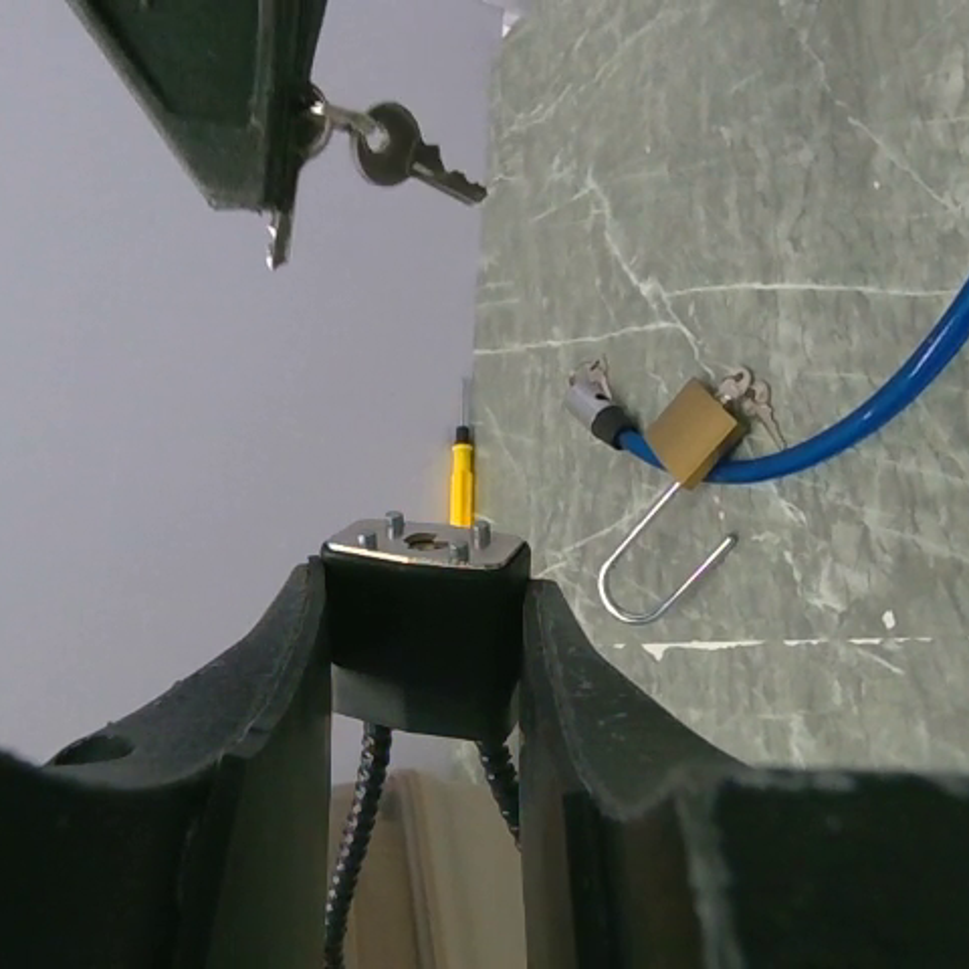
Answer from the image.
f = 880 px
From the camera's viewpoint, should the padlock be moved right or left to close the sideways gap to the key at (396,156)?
left
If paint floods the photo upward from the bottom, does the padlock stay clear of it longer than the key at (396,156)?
no
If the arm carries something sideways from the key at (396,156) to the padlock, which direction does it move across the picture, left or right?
right
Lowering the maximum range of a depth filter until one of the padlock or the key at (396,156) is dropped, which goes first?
the padlock
